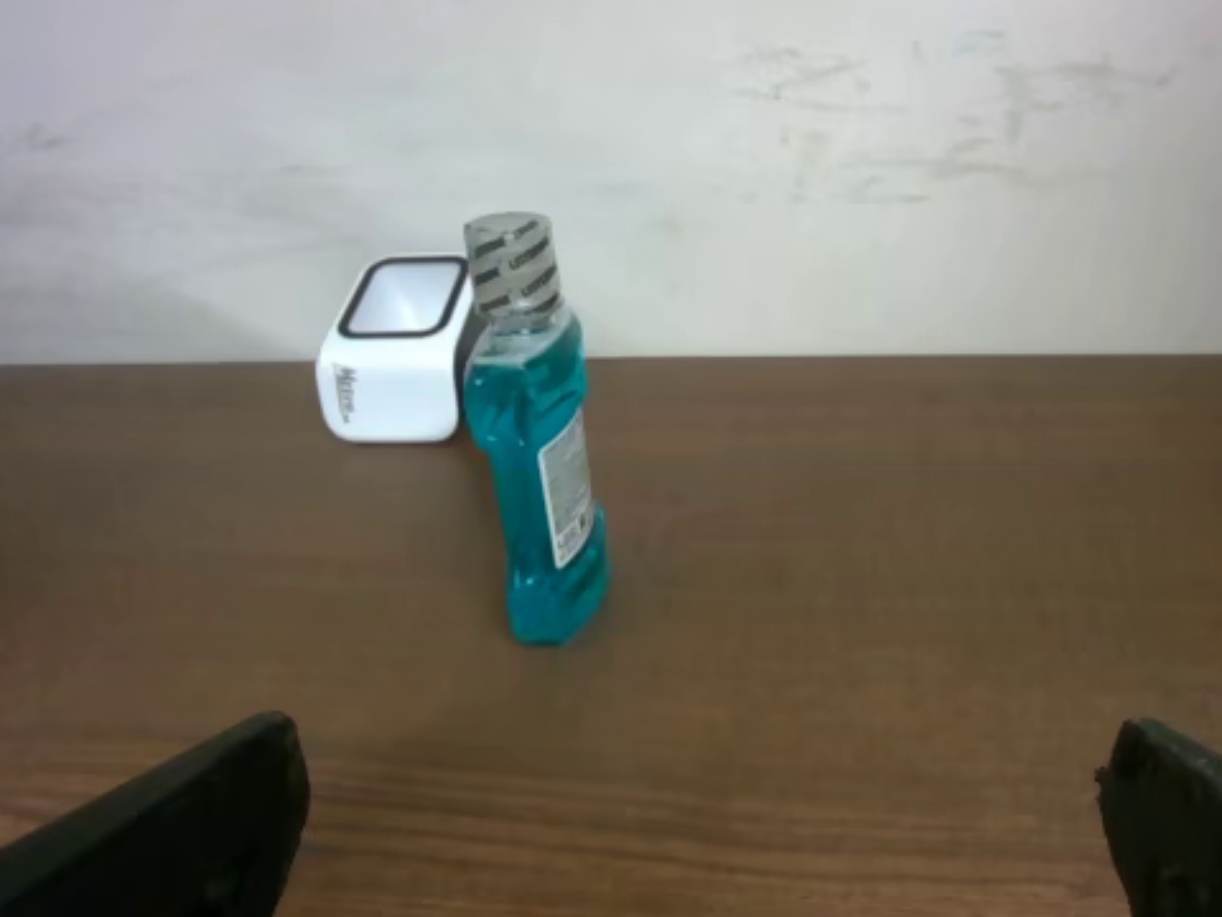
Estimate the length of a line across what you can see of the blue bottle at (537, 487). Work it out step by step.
Actual span ≈ 17.6 cm
Edges: (504, 216), (556, 643)
Span in the image = √((556 - 504)² + (643 - 216)²) = 430 px
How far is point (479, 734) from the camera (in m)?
0.318
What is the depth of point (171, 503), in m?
0.483
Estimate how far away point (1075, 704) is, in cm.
31.6
